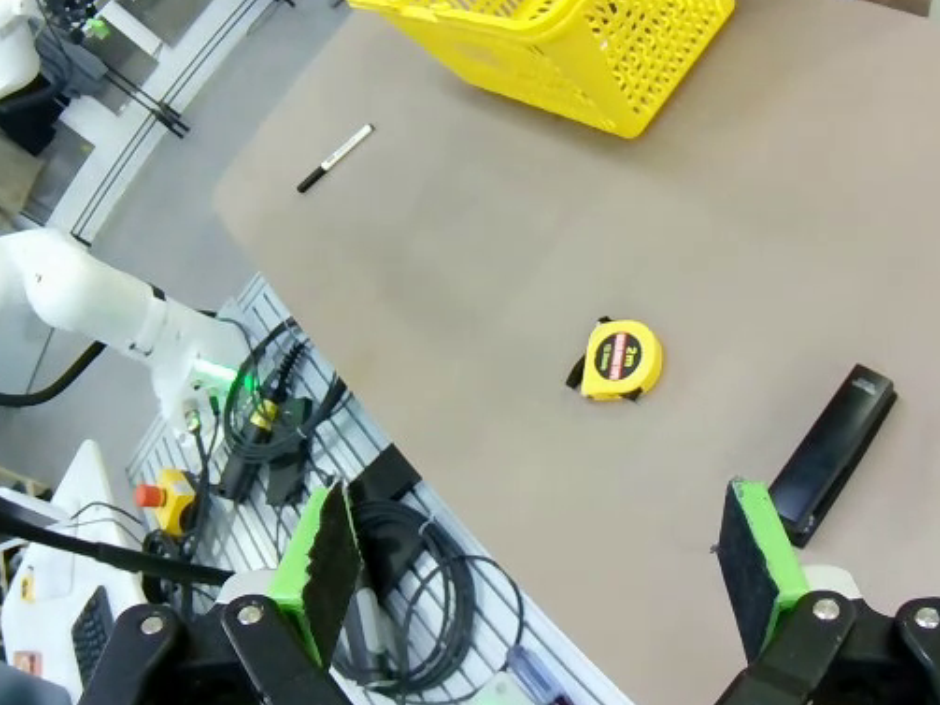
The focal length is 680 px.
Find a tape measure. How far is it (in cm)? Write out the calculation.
Location: (623, 363)
Endpoints: (602, 398), (641, 324)
Apparent span = √((641 − 602)² + (398 − 324)²) = 84 px
Real span ≈ 6.3 cm
Distance = focal length × real span / apparent span = 680 × 6.3 / 84 = 51.0 cm
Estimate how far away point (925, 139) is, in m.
0.465
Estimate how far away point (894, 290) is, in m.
0.433
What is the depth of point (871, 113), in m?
0.501
